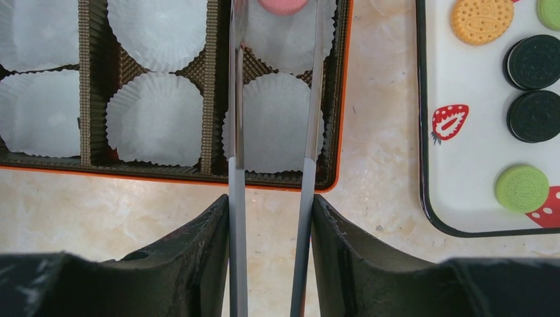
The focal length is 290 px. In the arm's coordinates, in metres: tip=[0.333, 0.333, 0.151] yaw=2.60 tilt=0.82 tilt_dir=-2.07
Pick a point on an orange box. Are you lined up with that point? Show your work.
Orange box: pixel (339, 99)
Going straight down, the gripper lands at: (279, 180)
Gap right in the image ≈ 0.047 m
Gap up in the image ≈ 0.064 m
Image right, in the arm's axes = (cos(yaw), sin(yaw)) = (cos(2.60), sin(2.60)) = (-0.857, 0.516)
Image up, in the arm's axes = (-sin(yaw), cos(yaw)) = (-0.516, -0.857)
Move = gap right × image right + gap up × image up = 0.047 × (-0.857, 0.516) + 0.064 × (-0.516, -0.857) = (-0.073, -0.031) m
New position = tip + move = (0.333, 0.333) + (-0.073, -0.031) = (0.260, 0.302) m
Distance to move = √((-0.073)² + (-0.031)²) = 0.079 m
Lined up (within 0.02 m)? 0.079 ≥ 0.02, so no
